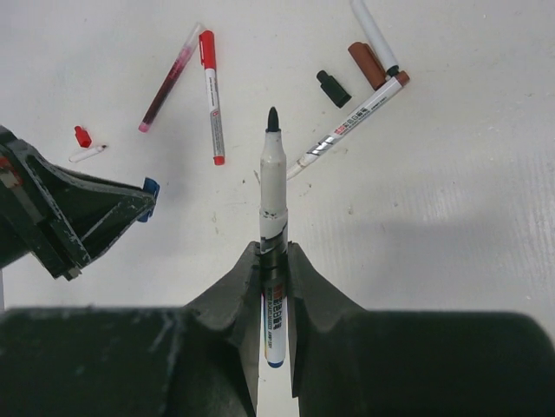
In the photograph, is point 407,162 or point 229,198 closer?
point 407,162

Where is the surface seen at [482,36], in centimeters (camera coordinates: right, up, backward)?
(13.8, 11.8, -22.7)

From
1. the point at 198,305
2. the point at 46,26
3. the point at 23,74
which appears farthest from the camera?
the point at 23,74

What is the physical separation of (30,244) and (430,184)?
275 mm

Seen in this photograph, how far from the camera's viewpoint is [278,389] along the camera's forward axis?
12.25 inches

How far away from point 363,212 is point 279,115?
4.68 inches

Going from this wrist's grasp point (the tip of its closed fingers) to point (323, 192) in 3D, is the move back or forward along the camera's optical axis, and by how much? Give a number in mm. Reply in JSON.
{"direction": "forward", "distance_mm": 138}

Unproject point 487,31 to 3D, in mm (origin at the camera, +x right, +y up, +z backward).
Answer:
(141, 120, -225)

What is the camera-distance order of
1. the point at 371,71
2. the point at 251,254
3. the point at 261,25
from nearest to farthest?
the point at 251,254
the point at 371,71
the point at 261,25

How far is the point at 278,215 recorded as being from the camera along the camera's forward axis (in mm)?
115

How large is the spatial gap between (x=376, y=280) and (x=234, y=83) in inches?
9.09

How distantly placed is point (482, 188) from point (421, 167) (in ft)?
0.138

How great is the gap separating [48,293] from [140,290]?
0.239m

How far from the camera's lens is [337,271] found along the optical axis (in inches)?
11.06

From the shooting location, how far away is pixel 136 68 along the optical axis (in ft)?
1.383

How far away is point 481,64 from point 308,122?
0.436 ft

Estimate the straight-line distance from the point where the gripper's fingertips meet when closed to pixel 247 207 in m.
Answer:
0.184

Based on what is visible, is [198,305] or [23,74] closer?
[198,305]

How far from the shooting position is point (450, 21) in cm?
23.7

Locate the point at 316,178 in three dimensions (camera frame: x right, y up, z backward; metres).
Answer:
(0.032, 0.028, -0.292)

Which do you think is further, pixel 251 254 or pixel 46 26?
pixel 46 26

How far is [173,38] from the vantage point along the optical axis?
38.7 cm

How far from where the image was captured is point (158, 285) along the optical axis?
399 millimetres

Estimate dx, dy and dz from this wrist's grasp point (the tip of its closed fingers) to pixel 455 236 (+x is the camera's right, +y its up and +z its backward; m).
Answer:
(0.125, 0.000, -0.085)

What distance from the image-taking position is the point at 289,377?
305 mm

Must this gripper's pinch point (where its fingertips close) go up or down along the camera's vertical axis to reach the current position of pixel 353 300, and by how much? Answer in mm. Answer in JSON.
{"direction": "down", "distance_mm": 55}

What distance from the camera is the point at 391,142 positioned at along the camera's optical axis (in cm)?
25.8
